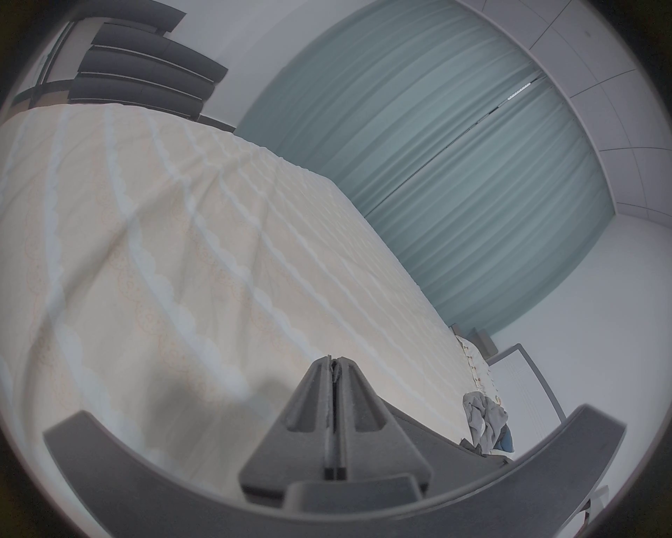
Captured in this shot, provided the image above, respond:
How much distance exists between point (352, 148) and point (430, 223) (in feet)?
2.807

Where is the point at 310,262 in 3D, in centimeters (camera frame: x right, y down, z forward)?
(-3.9, -1.0, 29.0)

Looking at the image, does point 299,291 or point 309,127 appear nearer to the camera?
point 299,291

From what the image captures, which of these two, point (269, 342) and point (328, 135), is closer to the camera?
point (269, 342)

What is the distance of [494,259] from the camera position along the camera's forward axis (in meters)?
1.211

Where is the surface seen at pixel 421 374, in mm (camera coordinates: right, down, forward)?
(195, 237, 349)

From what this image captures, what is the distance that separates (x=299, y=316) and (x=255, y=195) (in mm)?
221

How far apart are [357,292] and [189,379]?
300mm

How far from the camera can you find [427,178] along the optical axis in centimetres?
119.6

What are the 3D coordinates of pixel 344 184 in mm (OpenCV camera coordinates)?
(75, -691, 1394)

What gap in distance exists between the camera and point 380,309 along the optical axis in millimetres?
391

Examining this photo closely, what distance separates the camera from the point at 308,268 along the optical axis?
0.277 m

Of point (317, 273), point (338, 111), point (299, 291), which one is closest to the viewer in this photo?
point (299, 291)

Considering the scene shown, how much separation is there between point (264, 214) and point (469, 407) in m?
0.823

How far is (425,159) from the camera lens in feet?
3.796

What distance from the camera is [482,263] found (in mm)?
1256

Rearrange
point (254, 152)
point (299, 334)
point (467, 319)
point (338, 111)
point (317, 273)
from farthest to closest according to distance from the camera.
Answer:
1. point (467, 319)
2. point (338, 111)
3. point (254, 152)
4. point (317, 273)
5. point (299, 334)

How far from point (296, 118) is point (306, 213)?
1.566 metres

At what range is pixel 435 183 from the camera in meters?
1.190

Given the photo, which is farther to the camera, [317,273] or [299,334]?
[317,273]

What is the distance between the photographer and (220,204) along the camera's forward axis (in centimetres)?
20.5

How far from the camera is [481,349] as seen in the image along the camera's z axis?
128.5 centimetres

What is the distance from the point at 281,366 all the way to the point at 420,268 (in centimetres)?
148.1
